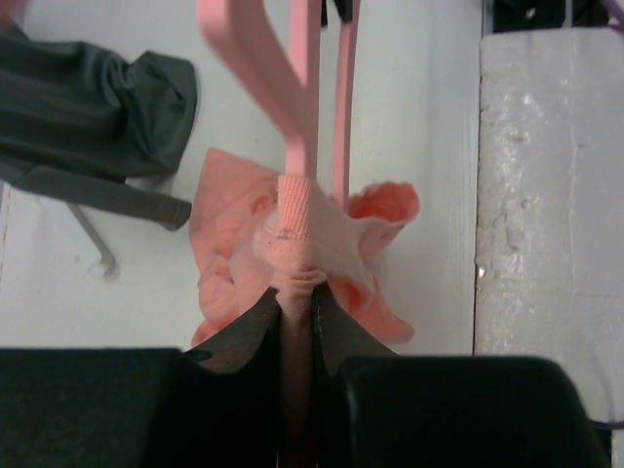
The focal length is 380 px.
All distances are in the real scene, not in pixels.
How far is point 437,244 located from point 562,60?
0.24m

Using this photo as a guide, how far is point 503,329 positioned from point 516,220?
4.51 inches

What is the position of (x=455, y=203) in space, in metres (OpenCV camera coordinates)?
(0.153, -0.037, 0.421)

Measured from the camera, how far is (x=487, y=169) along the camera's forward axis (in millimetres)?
412

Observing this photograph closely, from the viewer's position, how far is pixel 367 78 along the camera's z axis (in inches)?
18.14

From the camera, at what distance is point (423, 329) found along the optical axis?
419 mm

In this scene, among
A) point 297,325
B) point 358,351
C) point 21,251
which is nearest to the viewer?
point 358,351

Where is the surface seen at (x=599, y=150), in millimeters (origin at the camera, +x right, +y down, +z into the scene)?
(289, -89, 386)

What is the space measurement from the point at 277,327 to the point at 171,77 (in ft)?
1.69

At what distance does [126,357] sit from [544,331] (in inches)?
17.21

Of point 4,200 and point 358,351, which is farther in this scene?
point 4,200

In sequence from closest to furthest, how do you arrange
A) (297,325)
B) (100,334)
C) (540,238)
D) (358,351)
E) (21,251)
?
(358,351), (297,325), (540,238), (100,334), (21,251)

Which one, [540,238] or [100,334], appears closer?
[540,238]

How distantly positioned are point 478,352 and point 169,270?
39.2 cm

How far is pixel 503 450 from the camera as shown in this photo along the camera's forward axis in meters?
0.03

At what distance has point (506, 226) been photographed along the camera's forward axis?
1.319 ft

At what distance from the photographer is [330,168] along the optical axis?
0.46 metres

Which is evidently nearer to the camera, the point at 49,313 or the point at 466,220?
the point at 466,220

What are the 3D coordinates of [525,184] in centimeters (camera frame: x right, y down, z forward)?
(22.0, -5.5, 40.1)

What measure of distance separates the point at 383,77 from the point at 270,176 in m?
0.18

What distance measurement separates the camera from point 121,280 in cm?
52.5

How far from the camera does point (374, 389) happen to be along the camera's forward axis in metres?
0.03

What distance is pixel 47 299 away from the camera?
1.822ft
